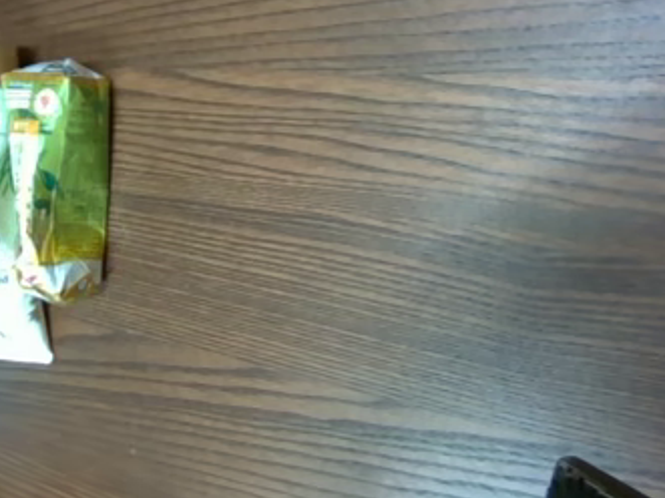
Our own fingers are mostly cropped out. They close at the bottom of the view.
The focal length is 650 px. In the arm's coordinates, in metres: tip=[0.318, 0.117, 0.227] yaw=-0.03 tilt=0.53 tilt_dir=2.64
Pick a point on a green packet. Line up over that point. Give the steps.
Green packet: at (57, 93)
Spot straight below the gripper: (488, 242)
Offset right in the image ≈ -0.225 m
Offset up in the image ≈ 0.068 m
Image right, in the arm's axes = (cos(yaw), sin(yaw)) = (cos(-0.03), sin(-0.03)) = (1.000, -0.030)
Image up, in the arm's axes = (-sin(yaw), cos(yaw)) = (0.030, 1.000)
Move = offset right × image right + offset up × image up = -0.225 × (1.000, -0.030) + 0.068 × (0.030, 1.000) = (-0.223, 0.075) m
Target = tip + move = (0.318, 0.117) + (-0.223, 0.075) = (0.095, 0.192) m
Distance to move = √((-0.223)² + 0.075²) = 0.235 m
Lined up before moving (within 0.02 m)? 0.235 ≥ 0.02, so no
